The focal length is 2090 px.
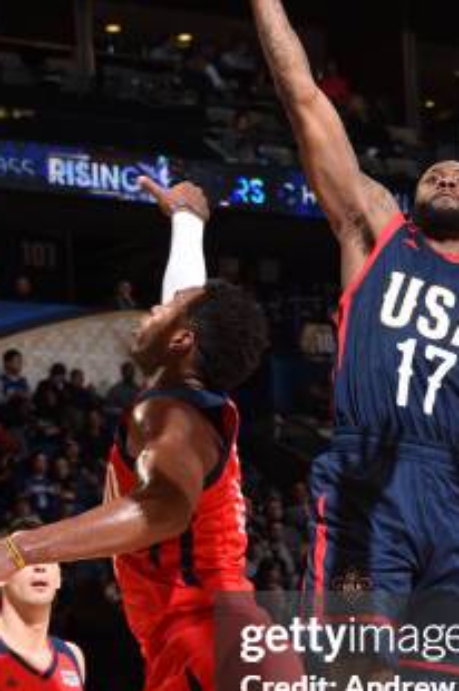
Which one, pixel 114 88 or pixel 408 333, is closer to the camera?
pixel 408 333

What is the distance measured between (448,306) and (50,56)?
67.1 ft

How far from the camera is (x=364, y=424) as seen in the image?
5.53 metres

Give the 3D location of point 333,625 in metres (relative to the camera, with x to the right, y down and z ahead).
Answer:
(0.27, 0.72, 5.37)

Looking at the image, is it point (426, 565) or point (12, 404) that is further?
point (12, 404)

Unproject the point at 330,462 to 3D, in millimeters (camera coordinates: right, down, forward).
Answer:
(269, 310, 5536)

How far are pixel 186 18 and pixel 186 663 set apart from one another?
22843 millimetres

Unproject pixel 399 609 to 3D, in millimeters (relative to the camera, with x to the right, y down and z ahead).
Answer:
(438, 679, 5338)

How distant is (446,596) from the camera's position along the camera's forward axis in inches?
211

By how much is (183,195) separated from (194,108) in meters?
15.9

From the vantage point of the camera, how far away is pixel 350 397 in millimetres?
5557

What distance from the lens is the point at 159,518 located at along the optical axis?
4.71 m

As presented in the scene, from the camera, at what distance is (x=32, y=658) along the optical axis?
6.55m

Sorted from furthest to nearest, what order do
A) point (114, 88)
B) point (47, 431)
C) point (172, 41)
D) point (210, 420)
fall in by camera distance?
point (172, 41)
point (114, 88)
point (47, 431)
point (210, 420)

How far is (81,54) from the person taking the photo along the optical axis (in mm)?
25481

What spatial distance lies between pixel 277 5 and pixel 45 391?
12.8 m

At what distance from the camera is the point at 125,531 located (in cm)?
465

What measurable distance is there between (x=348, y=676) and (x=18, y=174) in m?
15.9

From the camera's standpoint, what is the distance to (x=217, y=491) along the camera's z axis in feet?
17.3

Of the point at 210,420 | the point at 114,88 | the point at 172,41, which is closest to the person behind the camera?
the point at 210,420

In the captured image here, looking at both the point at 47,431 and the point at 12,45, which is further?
the point at 12,45

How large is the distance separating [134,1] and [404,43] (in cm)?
381

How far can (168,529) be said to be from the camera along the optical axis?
4.73 metres
